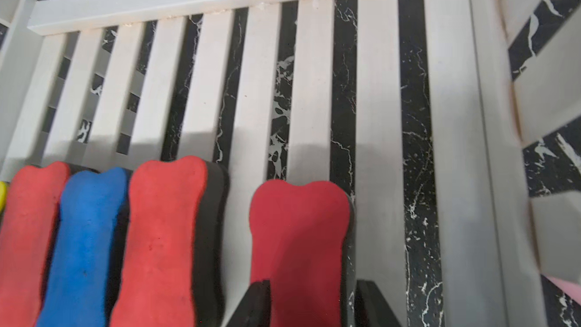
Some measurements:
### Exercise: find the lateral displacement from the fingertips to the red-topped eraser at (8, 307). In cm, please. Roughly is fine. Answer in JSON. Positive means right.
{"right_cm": -14}

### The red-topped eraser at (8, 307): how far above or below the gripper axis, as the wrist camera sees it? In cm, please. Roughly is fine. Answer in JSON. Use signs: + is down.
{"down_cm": 4}

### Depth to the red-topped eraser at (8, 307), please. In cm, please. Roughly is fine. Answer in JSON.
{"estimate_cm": 13}

